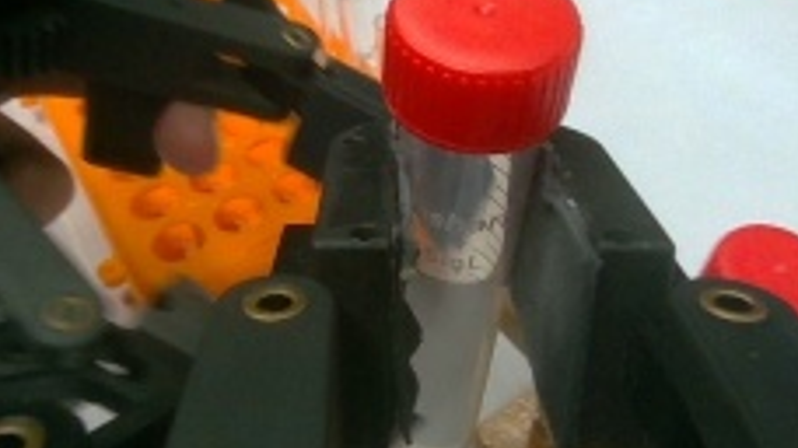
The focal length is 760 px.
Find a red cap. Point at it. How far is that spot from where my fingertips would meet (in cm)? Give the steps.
Where the fingertips would meet: at (444, 190), depth: about 11.2 cm
Red cap: at (481, 15), depth: about 6.9 cm
Ahead = object depth - fingertip depth = 6.9 - 11.2 = -4.3 cm
Right of the fingertips: about 0.0 cm
Down from the fingertips: about -1.8 cm
Distance = sqrt(ahead^2 + right^2 + down^2) = sqrt((-4.3)^2 + 0.0^2 + (-1.8)^2) = 4.7 cm
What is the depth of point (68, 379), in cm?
9.6
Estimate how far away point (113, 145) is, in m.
0.174
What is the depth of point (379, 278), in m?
0.071
